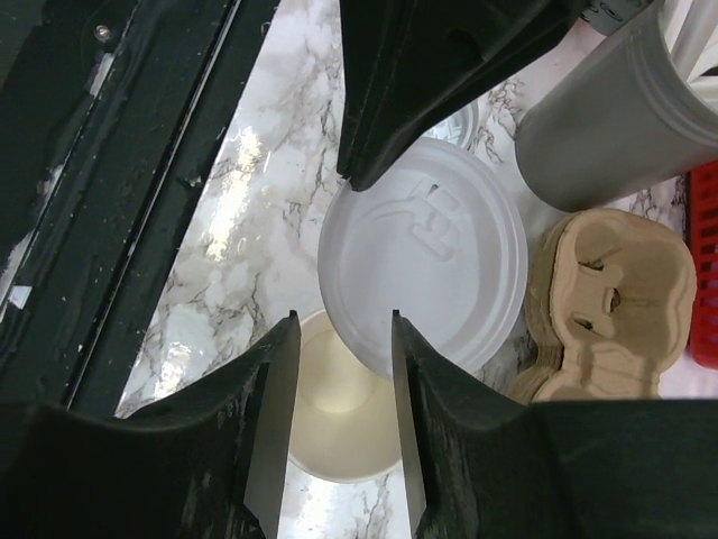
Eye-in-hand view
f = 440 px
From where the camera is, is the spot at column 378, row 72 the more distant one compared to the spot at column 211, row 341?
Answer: No.
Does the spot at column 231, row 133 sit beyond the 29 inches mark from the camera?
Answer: No.
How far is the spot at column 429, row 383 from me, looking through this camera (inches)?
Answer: 4 inches.
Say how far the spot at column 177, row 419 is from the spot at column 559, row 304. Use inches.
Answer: 10 inches.
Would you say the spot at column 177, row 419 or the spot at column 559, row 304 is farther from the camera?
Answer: The spot at column 559, row 304.
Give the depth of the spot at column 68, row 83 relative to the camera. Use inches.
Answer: 13 inches.
